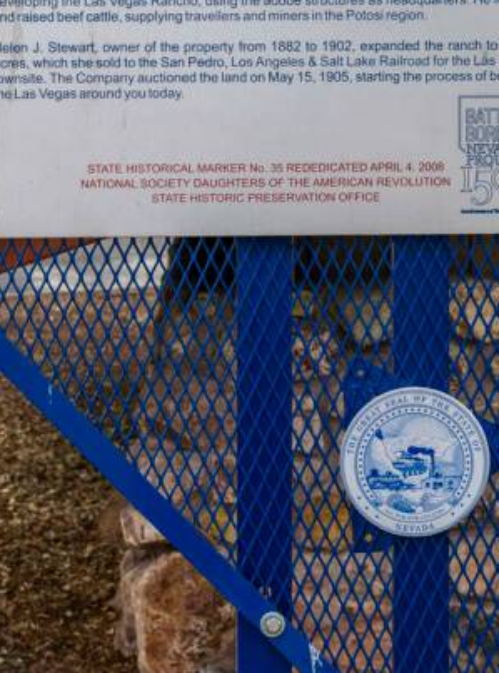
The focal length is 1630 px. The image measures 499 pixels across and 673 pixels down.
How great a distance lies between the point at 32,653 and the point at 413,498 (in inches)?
120

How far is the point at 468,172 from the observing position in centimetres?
285

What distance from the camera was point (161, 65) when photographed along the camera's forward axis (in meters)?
2.78

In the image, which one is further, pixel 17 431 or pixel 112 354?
pixel 17 431

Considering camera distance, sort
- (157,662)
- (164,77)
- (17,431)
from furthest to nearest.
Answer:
(17,431), (157,662), (164,77)

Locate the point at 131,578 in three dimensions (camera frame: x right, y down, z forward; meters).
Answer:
(-0.39, 0.80, 5.40)

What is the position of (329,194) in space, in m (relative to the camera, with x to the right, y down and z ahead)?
(0.14, -0.25, 2.82)

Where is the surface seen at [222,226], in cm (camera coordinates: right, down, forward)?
(-5, -19, 283)

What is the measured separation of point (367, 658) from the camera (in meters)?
3.12

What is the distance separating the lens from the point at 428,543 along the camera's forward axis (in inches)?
117

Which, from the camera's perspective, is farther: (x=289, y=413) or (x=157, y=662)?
(x=157, y=662)

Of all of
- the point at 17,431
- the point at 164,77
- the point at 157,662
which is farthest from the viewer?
the point at 17,431

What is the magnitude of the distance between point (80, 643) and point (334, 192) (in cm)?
329

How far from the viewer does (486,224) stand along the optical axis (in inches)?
113

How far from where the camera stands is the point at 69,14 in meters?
2.76

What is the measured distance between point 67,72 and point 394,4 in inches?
22.5

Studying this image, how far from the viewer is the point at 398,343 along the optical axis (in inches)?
116

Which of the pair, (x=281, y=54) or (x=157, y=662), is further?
(x=157, y=662)

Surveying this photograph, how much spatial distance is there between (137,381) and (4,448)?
5049mm

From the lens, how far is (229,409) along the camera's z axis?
3086 mm

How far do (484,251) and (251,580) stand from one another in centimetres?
74

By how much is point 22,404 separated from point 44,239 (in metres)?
6.05

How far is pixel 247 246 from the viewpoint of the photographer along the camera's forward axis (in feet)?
9.47
